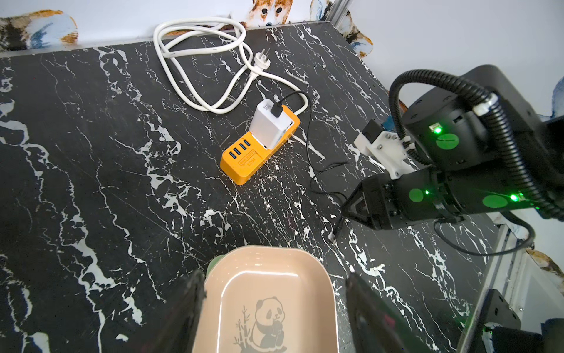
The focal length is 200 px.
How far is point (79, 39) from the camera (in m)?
0.32
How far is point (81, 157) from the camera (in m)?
0.25
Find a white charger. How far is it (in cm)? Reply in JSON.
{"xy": [268, 128], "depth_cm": 28.3}
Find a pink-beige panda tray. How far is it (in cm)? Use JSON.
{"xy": [268, 290], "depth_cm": 22.8}
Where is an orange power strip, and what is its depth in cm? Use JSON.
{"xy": [253, 159], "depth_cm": 29.6}
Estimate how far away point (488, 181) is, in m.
0.16
